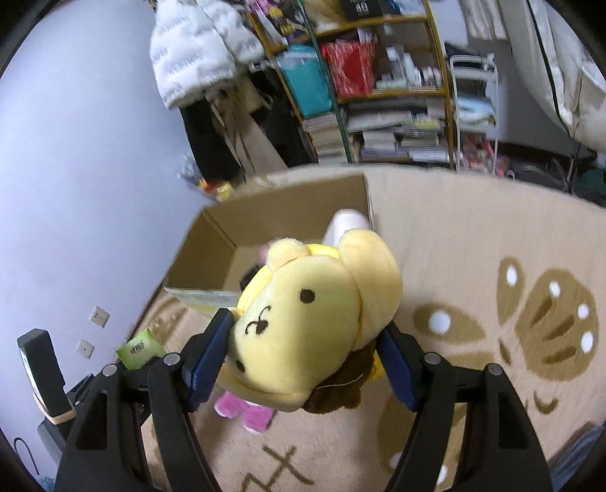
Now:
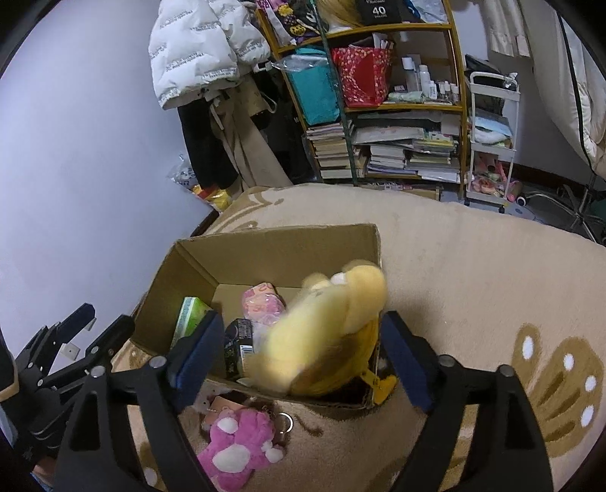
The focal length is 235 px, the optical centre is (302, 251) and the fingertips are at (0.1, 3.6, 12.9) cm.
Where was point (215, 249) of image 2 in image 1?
[234, 213]
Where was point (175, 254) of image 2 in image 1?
[202, 220]
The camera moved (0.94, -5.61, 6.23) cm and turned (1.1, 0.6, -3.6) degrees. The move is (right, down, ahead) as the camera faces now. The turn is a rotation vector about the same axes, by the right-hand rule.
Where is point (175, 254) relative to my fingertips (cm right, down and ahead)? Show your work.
Same point in image 1: (202, 220)
Lens distortion: too large to triangulate
Depth ~ 26.9 cm
Right of the camera ~ -16.2 cm
Down from the camera ~ 0.5 cm
Offset = (right, down, depth) - fingertips = (-16.2, 0.5, 26.9) - (0.1, 3.6, 12.9) = (-16.3, -3.1, 14.0) cm
Between the fingers? no
